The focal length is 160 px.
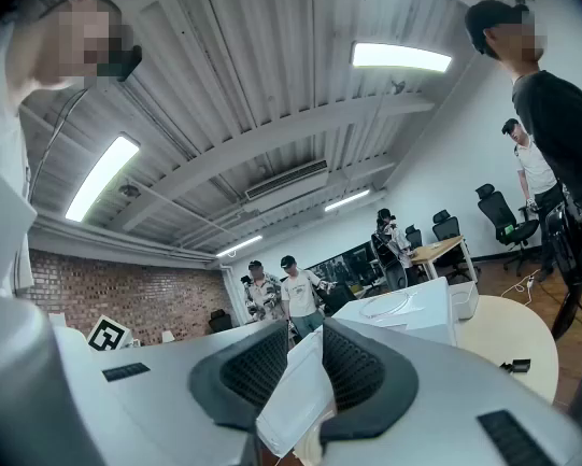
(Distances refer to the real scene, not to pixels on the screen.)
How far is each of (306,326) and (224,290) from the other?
375.2 centimetres

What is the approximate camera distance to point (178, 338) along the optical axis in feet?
8.15

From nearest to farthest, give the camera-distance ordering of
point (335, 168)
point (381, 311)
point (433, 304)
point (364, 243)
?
point (433, 304)
point (381, 311)
point (335, 168)
point (364, 243)

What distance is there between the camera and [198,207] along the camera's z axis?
277.1 centimetres

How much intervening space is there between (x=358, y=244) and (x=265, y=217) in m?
2.74

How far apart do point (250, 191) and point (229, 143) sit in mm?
880

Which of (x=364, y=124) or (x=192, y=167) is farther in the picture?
(x=364, y=124)

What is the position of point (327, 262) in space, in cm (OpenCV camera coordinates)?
(103.3, 82.6, 447.1)

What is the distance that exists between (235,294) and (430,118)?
624.2 cm

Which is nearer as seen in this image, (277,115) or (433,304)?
(433,304)

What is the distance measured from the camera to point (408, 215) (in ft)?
11.40

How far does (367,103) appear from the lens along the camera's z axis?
171.3 centimetres

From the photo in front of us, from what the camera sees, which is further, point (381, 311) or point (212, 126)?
point (212, 126)

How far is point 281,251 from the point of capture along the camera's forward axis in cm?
471.4

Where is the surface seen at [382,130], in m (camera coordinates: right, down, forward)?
(1.666, -1.937, 2.488)

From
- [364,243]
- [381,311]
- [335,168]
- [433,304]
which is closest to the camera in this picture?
[433,304]

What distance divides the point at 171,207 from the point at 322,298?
2.73 m

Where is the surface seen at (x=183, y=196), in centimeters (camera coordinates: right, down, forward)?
(-173.1, -59.4, 236.0)

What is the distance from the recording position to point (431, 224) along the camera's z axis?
9.127 ft

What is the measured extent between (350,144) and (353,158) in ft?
1.68

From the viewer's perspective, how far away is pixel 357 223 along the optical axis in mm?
4544

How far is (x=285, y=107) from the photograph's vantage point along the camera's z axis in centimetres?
168.0

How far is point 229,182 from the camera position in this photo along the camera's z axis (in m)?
2.56
